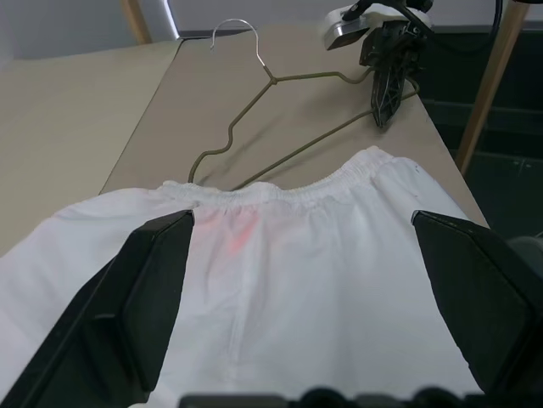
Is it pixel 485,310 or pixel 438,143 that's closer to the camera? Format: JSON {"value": "pixel 485,310"}
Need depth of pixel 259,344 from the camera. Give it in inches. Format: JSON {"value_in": 9.5}
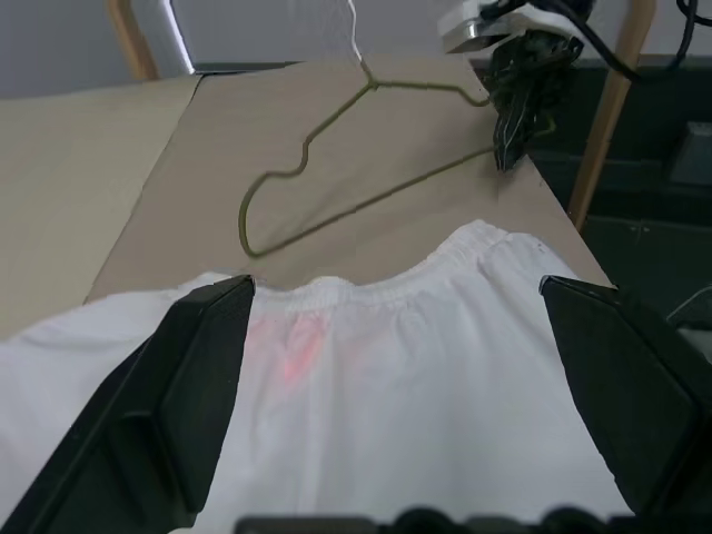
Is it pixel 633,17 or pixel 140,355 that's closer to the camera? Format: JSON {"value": "pixel 140,355"}
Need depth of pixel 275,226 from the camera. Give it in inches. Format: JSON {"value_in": 15.6}
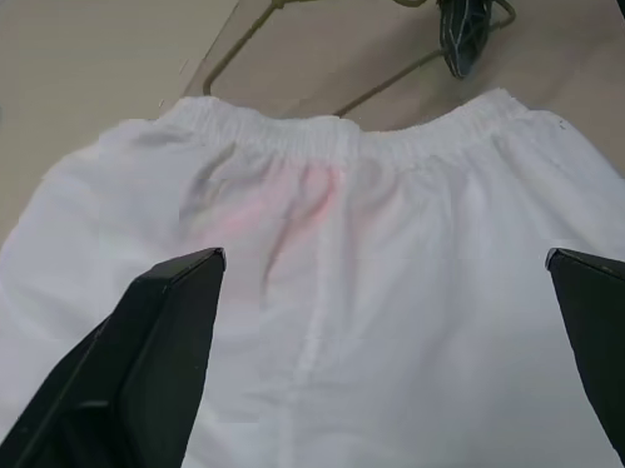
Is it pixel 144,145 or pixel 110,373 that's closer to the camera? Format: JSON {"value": "pixel 110,373"}
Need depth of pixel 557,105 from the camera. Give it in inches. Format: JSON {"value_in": 13.8}
